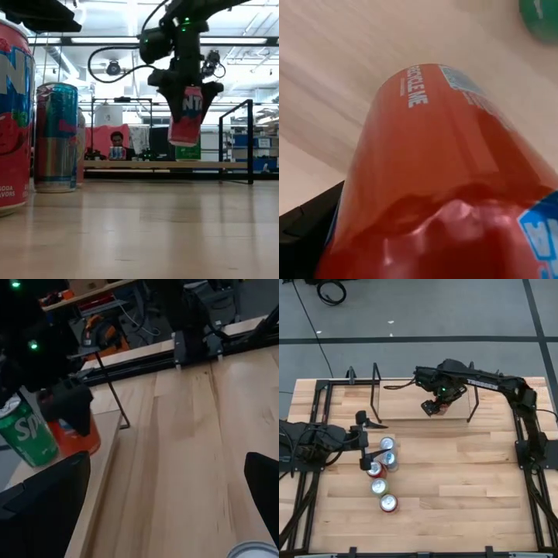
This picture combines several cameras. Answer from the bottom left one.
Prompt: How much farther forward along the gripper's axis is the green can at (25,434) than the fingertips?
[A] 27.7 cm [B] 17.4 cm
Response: [A] 27.7 cm

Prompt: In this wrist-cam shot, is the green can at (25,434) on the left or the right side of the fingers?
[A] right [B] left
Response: [B] left

